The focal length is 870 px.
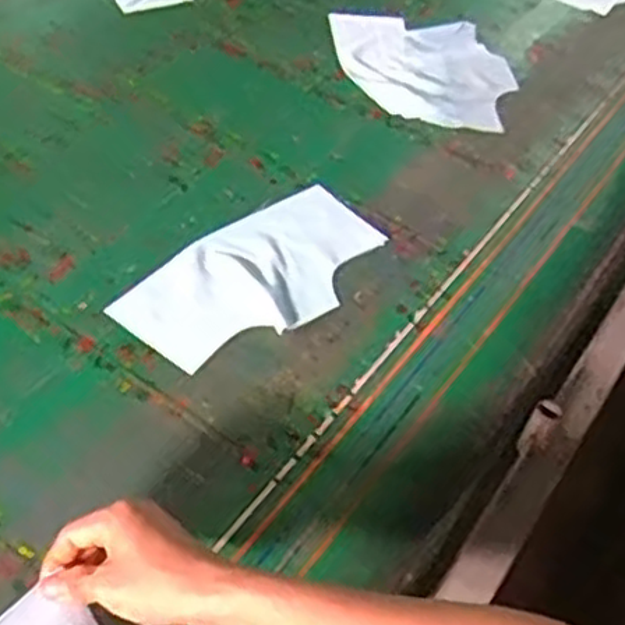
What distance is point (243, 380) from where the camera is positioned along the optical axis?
77.4 centimetres

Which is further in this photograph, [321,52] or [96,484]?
[321,52]

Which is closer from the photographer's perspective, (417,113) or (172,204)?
(172,204)

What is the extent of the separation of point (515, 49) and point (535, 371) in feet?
1.93

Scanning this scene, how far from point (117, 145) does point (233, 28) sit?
32.8 cm

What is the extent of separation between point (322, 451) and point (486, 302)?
0.804 feet

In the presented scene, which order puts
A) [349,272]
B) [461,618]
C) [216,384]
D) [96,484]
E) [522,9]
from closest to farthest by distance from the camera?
[461,618], [96,484], [216,384], [349,272], [522,9]

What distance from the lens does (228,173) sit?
0.98m

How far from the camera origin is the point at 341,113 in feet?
3.52

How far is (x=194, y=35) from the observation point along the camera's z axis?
1.17 meters

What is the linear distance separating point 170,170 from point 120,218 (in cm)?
9.1

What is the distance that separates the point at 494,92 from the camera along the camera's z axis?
114.7cm

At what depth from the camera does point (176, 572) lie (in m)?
0.52

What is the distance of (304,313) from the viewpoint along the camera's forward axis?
0.83 metres

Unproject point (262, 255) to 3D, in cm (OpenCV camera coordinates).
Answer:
(-5.0, -5.7, 87.8)

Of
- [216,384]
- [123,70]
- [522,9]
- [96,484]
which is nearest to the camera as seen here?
[96,484]

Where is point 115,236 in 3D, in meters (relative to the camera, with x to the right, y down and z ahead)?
(-0.204, -0.079, 0.885)

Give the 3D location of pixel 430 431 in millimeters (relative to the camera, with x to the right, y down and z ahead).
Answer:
(103, 105, 779)

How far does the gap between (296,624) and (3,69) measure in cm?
83.5

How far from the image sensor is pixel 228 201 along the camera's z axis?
0.94 meters

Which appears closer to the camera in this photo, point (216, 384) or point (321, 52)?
point (216, 384)

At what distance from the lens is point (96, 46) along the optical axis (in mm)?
1128

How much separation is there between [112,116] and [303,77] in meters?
0.25
